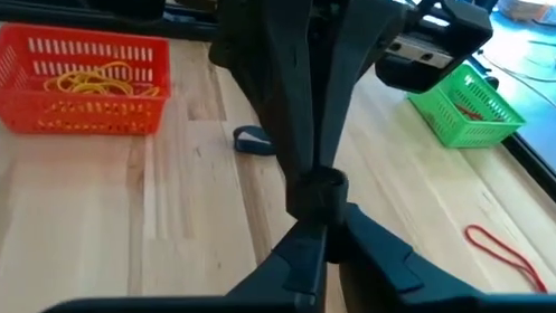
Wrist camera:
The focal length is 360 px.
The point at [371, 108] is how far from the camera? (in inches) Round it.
Roughly 20 inches.
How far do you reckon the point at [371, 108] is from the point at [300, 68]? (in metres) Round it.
Roughly 0.40 metres.
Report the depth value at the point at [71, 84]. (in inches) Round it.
Roughly 16 inches.
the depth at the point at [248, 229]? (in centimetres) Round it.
Roughly 33 centimetres.
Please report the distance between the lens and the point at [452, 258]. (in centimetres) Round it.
Roughly 35 centimetres.
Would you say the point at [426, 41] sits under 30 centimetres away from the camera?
Yes.
